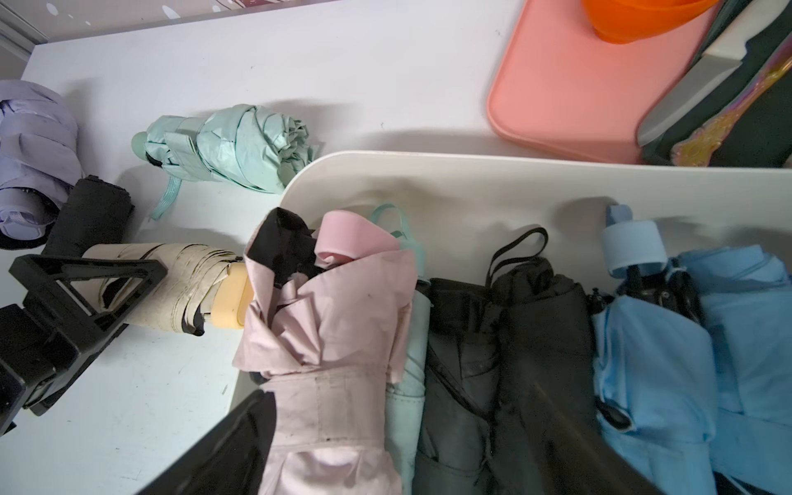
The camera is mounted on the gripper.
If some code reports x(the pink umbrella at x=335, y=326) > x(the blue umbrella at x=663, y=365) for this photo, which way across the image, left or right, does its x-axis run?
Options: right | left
left
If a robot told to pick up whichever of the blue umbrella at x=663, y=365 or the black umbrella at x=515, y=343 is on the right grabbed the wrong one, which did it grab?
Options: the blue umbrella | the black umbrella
the black umbrella
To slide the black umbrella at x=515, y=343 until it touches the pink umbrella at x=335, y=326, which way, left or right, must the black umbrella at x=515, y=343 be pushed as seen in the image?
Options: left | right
left
